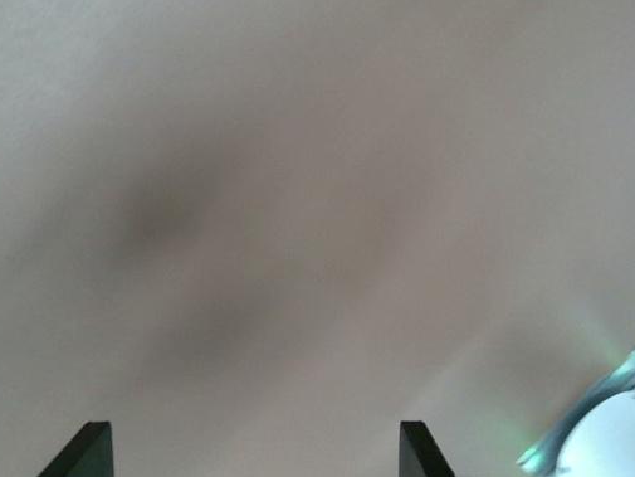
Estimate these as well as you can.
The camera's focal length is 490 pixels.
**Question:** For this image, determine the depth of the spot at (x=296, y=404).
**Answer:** 0.427 metres

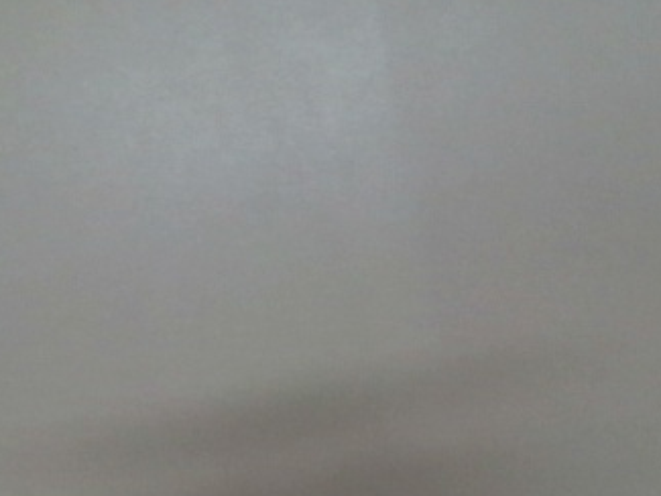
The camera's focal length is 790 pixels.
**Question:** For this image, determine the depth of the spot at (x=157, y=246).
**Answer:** 0.550 metres

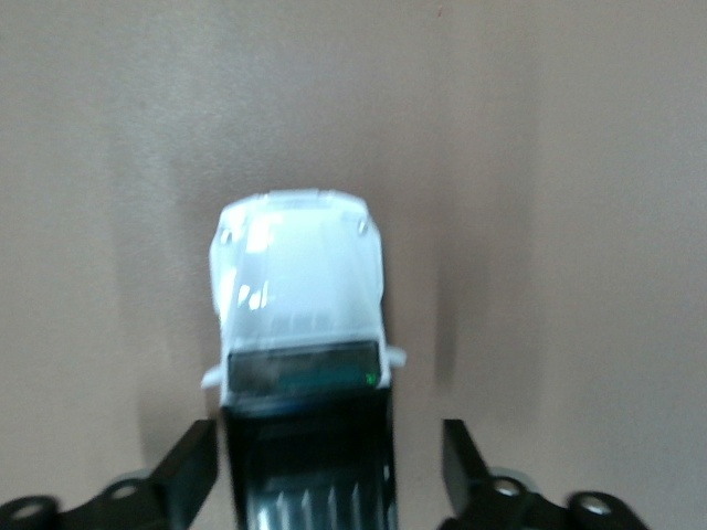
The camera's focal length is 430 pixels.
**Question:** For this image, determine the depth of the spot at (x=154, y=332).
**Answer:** 0.141 metres

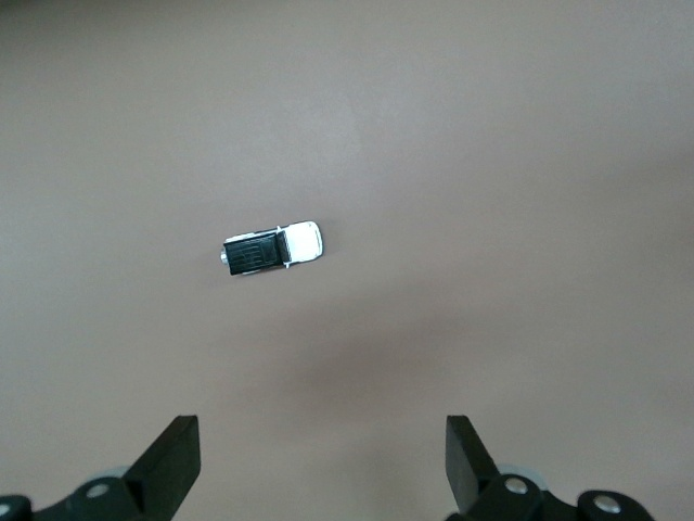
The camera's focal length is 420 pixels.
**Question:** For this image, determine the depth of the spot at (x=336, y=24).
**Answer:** 0.537 metres

